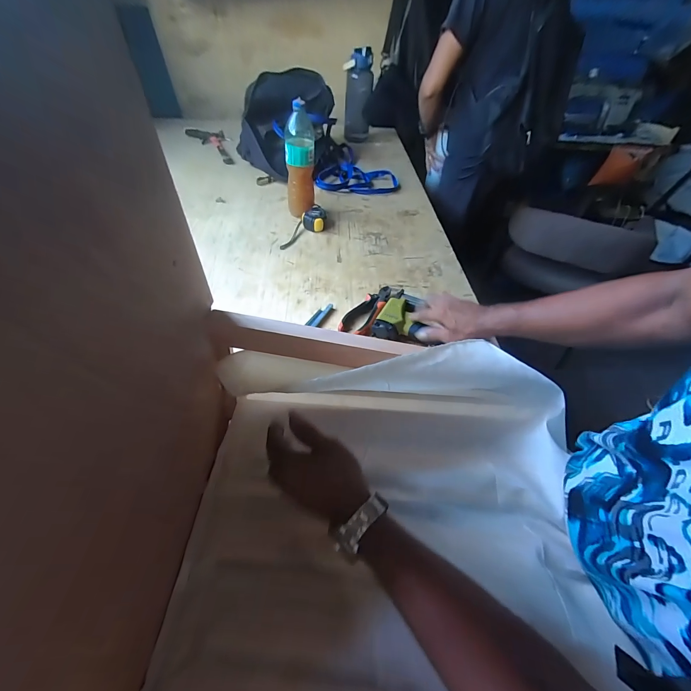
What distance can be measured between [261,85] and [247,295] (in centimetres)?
84.1

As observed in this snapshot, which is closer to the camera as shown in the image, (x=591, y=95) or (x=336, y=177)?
(x=336, y=177)

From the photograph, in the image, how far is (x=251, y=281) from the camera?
76.7 cm

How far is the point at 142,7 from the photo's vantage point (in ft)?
4.40

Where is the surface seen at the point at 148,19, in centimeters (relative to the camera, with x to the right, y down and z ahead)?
(-85.0, -140.8, 138.3)

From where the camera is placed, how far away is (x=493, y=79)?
959 mm

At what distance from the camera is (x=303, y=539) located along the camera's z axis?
14.93 inches

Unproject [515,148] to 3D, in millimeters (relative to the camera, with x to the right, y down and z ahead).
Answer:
(543, -630, 1022)

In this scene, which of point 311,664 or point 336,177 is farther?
point 336,177

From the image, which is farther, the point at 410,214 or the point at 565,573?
the point at 410,214

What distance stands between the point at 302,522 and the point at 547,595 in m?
0.28

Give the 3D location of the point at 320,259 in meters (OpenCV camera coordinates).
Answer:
(-0.065, -0.229, 0.850)

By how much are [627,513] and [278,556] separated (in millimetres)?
338

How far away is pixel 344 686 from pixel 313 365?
333 millimetres

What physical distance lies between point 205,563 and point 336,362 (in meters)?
0.29

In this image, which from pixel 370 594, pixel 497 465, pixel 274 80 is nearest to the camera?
pixel 370 594

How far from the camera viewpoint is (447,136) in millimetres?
1246

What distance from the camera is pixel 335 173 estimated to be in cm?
118.9

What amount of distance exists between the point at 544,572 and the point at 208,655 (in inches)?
14.30

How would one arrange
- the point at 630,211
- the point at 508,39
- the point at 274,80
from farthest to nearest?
the point at 630,211 → the point at 274,80 → the point at 508,39

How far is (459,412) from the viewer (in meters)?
0.50

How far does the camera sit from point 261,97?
3.645ft

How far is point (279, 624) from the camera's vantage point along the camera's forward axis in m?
0.33
